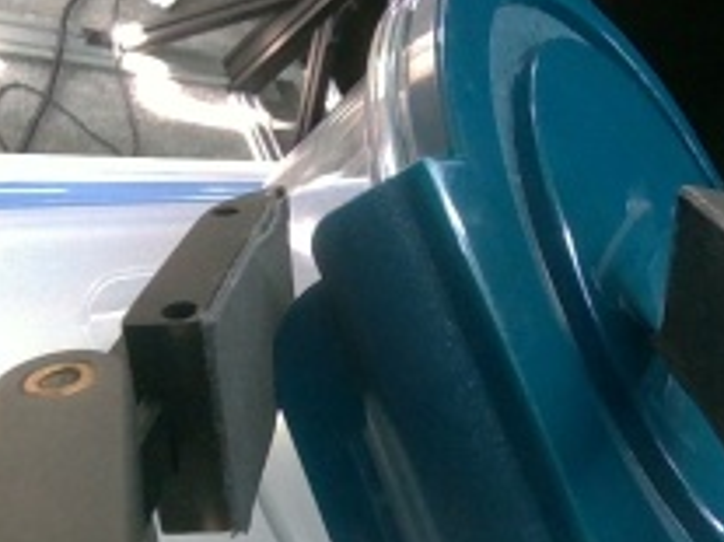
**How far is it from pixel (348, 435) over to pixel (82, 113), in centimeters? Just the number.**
143.2

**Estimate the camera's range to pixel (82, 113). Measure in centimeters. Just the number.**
141.2

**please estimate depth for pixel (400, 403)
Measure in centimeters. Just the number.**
9.4

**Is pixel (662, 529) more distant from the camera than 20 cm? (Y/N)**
N

